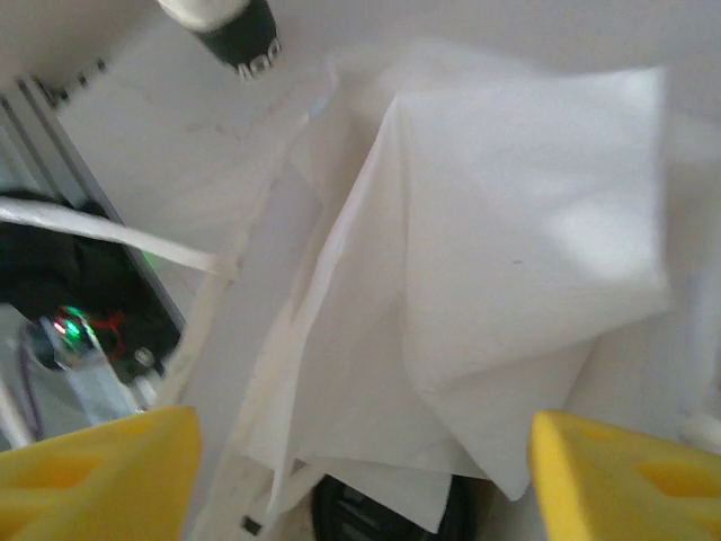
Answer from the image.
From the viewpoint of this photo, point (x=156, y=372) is 407 mm away.
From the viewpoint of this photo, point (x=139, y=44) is 508 mm away.
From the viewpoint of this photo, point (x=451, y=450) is 213 mm away.
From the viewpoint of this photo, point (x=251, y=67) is 439 mm away.
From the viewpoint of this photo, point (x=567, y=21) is 401 mm away.
